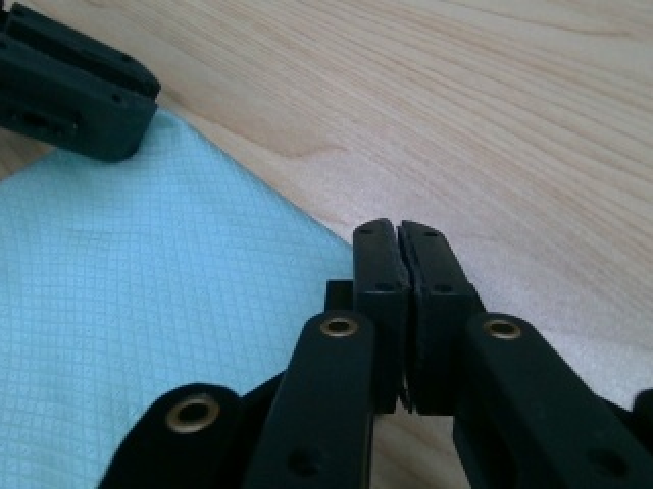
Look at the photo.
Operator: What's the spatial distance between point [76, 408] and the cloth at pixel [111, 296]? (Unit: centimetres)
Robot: 2.9 centimetres
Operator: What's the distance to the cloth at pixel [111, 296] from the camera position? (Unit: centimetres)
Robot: 12.4 centimetres
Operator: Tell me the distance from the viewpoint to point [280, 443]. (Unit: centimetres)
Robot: 4.9 centimetres
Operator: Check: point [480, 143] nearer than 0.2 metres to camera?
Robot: yes
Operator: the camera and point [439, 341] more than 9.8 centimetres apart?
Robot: no
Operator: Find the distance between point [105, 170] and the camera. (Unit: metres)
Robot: 0.144 metres
